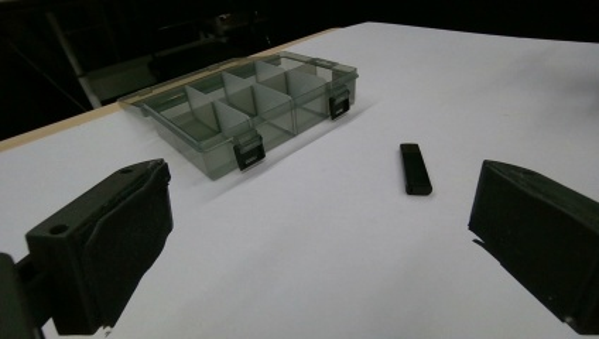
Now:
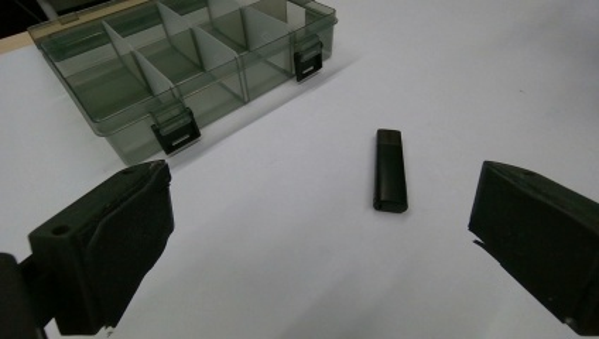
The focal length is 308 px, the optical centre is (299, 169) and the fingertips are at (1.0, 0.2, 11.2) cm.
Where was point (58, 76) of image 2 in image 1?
[162, 121]
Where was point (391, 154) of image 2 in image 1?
[414, 157]
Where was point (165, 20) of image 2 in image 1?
[227, 84]
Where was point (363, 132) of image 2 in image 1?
[389, 148]
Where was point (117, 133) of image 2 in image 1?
[210, 151]
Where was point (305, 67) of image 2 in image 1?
[337, 108]
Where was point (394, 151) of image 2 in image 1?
[416, 156]
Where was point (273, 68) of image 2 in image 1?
[310, 113]
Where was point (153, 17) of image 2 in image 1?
[217, 83]
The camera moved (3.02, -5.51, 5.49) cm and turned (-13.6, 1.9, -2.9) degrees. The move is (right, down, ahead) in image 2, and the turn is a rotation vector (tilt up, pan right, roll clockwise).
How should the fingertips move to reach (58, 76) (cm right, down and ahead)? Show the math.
Same point in image 1: (162, 121)
Lens distortion: small
With the camera's turn undone = (162, 121) rotated by (13.6, -1.9, 2.9) degrees = (144, 32)
Shift in x = 144 - 58 = 86 px
Pixels from centre = 144 - 299 = -155 px
Depth = (focal length * move right - pixels from centre * move ahead) / shift = (308 * 3.02 - (-155) * 5.49) / 86 = (930.16 - (-850.95)) / 86 = 1781.11 / 86 = 20.7 cm
Right of the camera: about -16.4 cm
Down from the camera: about -6.3 cm
Offset = (right, down, depth) - fingertips = (-16.4, -6.3, 20.7) - (1.0, 0.2, 11.2) = (-17.4, -6.5, 9.5) cm
Between the fingers? no
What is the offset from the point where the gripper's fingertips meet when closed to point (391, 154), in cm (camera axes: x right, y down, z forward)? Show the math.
Same point in image 1: (414, 157)
Lens distortion: small
With the camera's turn undone = (414, 157) rotated by (13.6, -1.9, 2.9) degrees = (409, 88)
Shift in y = 88 - 154 = -66 px
Pixels from centre = 88 - 169 = -81 px
Depth = (focal length * move down - pixels from centre * move ahead) / shift = (308 * (-5.51) - (-81) * 5.49) / (-66) = (-1697.08 - (-444.69)) / (-66) = -1252.39 / (-66) = 19.0 cm
Right of the camera = (x - centre x) * depth / focal length = (391 - 299) * 19.0 / 308 = 5.7 cm
Down from the camera = (y - centre y) * depth / focal length = (154 - 169) * 19.0 / 308 = -0.9 cm
Offset = (right, down, depth) - fingertips = (5.7, -0.9, 19.0) - (1.0, 0.2, 11.2) = (4.7, -1.1, 7.8) cm
Between the fingers? no
